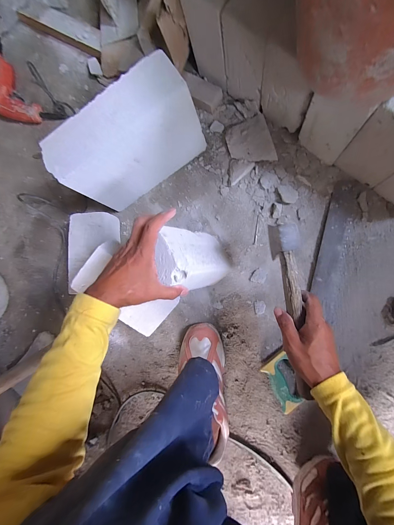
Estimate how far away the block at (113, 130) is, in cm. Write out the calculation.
Edges: (57, 181), (184, 79)
True span ≈ 36.5 cm
Apparent span = √((184 − 57)² + (181 − 79)²) = 163 px
Focal length ≈ 230 px
Distance = focal length × true span / apparent span = 230 × 36.5 / 163 = 51.5 cm
